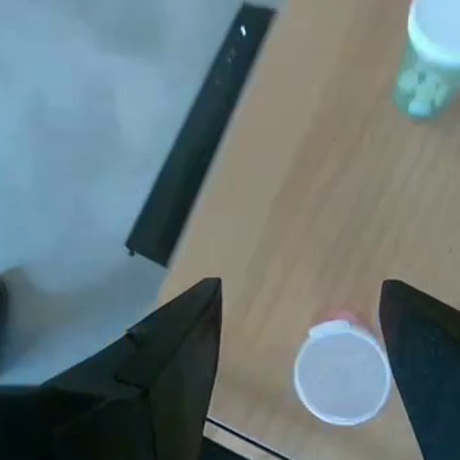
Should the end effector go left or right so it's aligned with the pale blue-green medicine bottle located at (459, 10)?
Right.
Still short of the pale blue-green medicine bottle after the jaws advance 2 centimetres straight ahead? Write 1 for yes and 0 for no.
1
